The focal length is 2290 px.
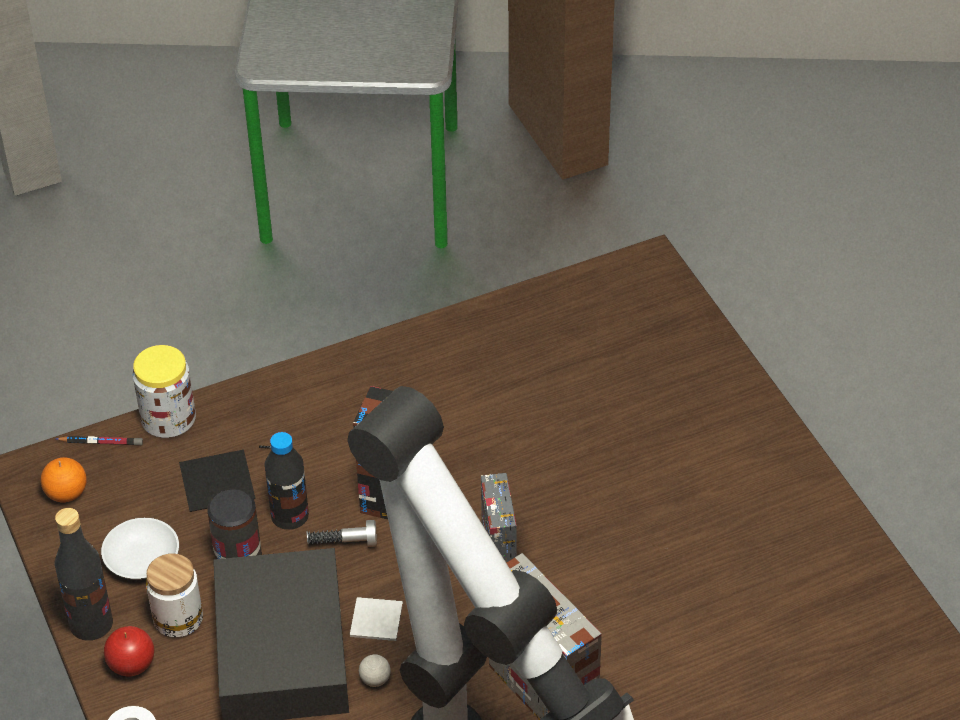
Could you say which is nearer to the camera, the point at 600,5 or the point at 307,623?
the point at 307,623

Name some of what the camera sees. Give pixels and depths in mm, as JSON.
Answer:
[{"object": "bottle", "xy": [286, 483], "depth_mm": 3182}, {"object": "pencil", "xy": [102, 440], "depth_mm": 3364}]

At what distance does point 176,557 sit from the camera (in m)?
3.087

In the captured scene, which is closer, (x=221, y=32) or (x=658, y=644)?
(x=658, y=644)

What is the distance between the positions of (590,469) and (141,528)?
2.137 ft

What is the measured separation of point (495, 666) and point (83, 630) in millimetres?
564

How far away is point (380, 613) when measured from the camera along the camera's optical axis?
3147mm

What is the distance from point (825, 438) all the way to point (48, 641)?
156.2 cm

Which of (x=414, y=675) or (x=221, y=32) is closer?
(x=414, y=675)

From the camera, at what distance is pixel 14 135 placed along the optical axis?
16.212 ft

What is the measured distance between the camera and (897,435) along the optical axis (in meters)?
4.549

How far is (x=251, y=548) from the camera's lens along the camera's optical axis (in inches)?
124.48

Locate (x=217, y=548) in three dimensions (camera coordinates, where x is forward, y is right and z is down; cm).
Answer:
(316.0, -36.3, 26.1)

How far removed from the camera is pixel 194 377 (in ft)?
15.356

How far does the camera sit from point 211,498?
3295 millimetres

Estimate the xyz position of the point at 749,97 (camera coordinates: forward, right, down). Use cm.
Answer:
(525.8, 62.0, -60.4)

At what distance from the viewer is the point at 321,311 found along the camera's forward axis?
15.765 feet

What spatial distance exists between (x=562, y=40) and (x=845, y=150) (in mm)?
756
